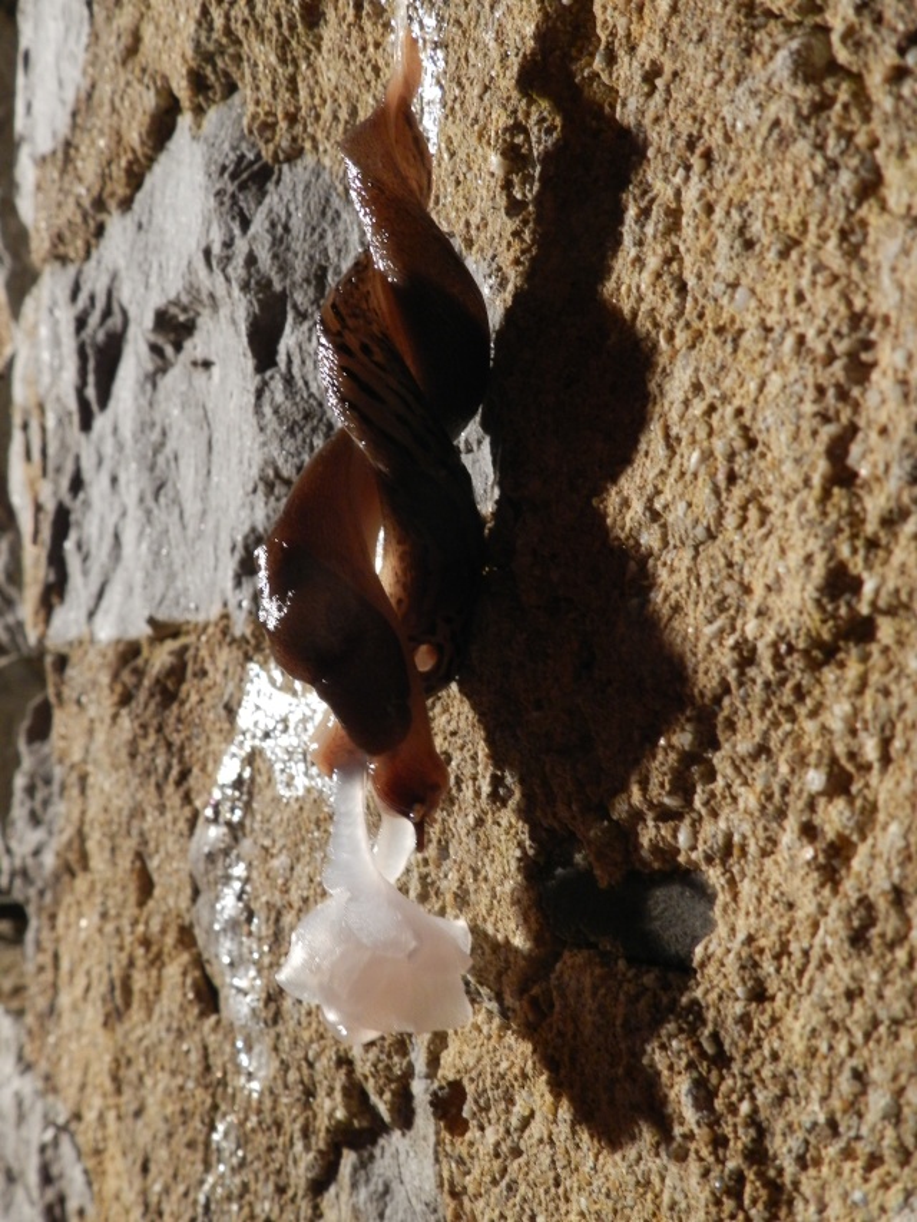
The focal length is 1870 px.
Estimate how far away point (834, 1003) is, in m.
0.194
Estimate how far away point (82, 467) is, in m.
0.372
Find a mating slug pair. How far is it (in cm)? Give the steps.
Location: (384, 474)
Opposite edges: (378, 795), (407, 33)
Span in pixels = √((407 - 378)² + (795 - 33)²) = 763 px
Real span ≈ 9.4 cm
Distance = focal length · real span / span in pixels = 1870 · 9.4 / 763 = 23.0 cm
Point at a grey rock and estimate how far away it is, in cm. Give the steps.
Location: (174, 387)
Opposite edges: (79, 636), (238, 103)
Span in pixels = √((238 - 79)² + (636 - 103)²) = 556 px
Real span ≈ 9.6 cm
Distance = focal length · real span / span in pixels = 1870 · 9.6 / 556 = 32.3 cm
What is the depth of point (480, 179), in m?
0.243
